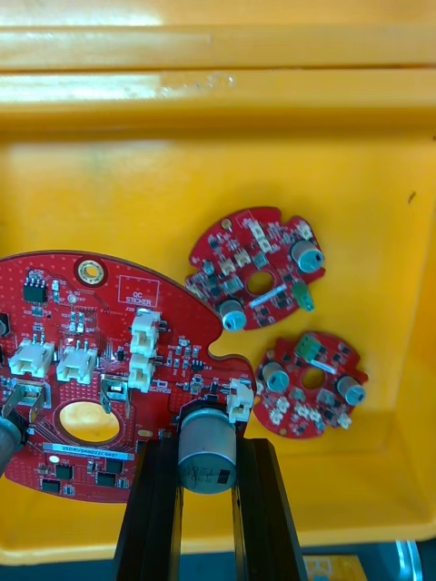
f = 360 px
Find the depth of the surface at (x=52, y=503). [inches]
11.1 in

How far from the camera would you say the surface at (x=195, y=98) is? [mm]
151 mm

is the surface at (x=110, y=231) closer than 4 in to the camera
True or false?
false

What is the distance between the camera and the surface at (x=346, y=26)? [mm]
144 mm

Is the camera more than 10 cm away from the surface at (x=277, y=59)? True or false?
true

